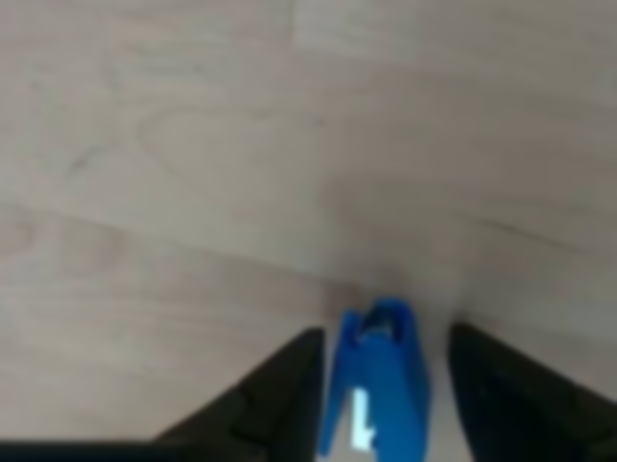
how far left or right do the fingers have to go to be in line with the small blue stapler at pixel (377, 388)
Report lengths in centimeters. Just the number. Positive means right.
-0.3
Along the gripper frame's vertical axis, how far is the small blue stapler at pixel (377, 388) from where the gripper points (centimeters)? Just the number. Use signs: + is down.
0.3
